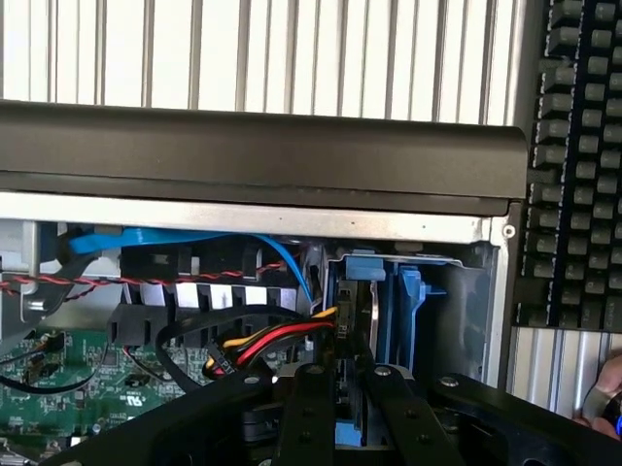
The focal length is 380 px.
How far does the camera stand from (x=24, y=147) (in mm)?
149

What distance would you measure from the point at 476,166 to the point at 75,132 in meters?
0.158

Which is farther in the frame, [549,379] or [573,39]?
[549,379]

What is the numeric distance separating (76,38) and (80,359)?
26.8 cm

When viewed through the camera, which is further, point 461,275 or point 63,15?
point 63,15

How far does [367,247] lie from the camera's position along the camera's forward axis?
17.1 cm

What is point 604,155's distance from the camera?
11.20 inches

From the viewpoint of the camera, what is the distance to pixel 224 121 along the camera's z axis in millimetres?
150

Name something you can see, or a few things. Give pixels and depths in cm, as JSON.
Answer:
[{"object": "disk", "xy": [359, 315], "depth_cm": 17.2}]

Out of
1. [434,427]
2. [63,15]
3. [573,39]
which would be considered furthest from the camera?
[63,15]

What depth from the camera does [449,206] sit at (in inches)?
5.88

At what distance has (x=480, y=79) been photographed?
322 millimetres

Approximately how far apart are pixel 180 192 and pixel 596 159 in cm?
30.3

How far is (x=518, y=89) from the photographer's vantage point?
1.042 ft

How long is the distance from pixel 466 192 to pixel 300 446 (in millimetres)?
114

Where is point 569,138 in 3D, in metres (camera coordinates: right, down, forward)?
(0.196, -0.075, 0.287)

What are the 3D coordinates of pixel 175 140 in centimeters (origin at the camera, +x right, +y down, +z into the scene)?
(-5.3, -3.8, 14.9)

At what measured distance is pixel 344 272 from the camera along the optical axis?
170 mm
